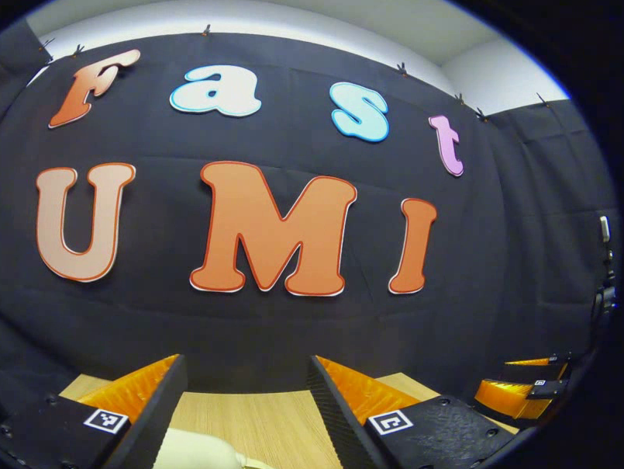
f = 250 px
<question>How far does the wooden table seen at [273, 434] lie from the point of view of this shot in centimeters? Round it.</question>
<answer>39 cm</answer>
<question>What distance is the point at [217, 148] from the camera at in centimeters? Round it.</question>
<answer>46 cm</answer>
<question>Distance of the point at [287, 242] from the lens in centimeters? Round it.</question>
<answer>52 cm</answer>
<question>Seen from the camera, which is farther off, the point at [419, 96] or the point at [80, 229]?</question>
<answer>the point at [419, 96]</answer>
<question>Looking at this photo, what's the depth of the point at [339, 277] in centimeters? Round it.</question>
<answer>55 cm</answer>
